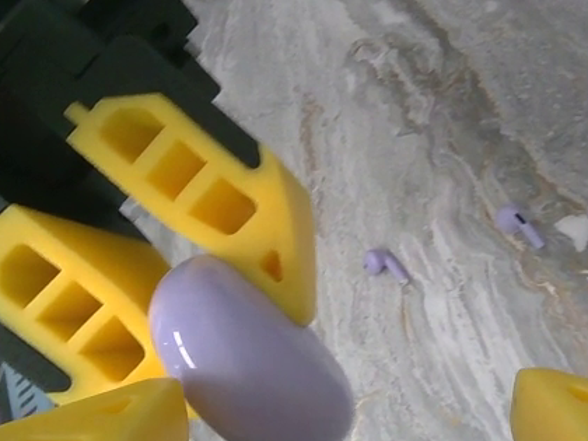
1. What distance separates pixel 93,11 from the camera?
~13.3 cm
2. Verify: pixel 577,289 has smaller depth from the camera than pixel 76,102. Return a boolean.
false
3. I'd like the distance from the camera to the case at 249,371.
~9.8 cm
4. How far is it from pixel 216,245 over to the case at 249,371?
~2.7 cm
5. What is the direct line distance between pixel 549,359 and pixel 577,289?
~4.1 cm
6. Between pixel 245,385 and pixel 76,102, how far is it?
~6.6 cm
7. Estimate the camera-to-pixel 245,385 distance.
~9.8 cm
